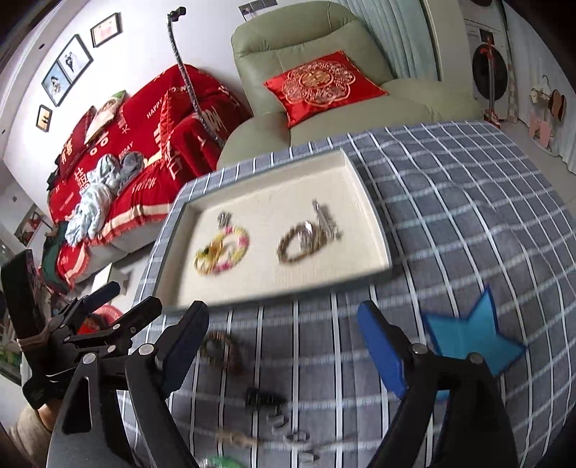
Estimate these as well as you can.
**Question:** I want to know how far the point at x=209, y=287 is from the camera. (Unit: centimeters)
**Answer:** roughly 27.5 centimeters

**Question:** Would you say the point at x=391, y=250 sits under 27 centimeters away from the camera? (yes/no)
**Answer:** yes

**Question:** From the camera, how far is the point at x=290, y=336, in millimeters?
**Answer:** roughly 203 millimeters

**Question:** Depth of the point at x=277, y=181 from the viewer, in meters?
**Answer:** roughly 0.345 meters

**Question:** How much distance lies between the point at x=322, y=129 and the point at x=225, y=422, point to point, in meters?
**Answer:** roughly 0.738 meters

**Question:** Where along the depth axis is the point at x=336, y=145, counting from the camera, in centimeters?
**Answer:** roughly 36.9 centimeters

